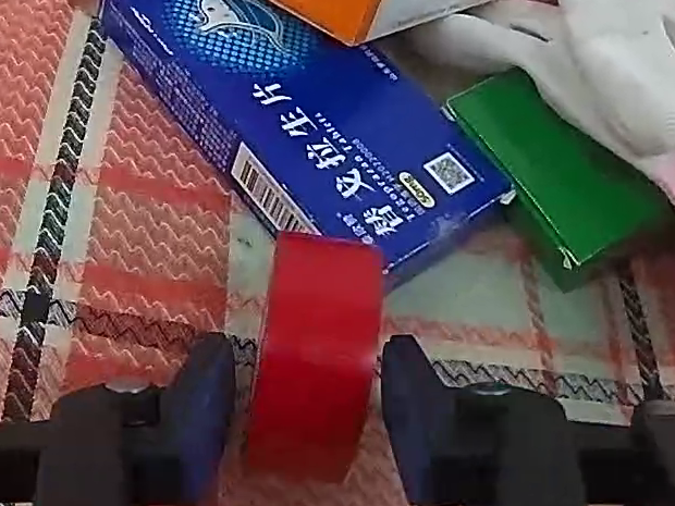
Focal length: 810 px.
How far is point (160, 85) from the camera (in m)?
0.21
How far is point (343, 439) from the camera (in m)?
0.13
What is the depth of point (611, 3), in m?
0.20
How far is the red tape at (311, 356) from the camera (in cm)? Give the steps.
Physical size ≈ 1.9 cm
Opposite edges: (260, 350), (374, 369)
Size in the image = √((374 - 260)² + (369 - 350)²) = 116 px
Distance = focal length · physical size / size in the image = 810 · 1.9 / 116 = 13.3 cm
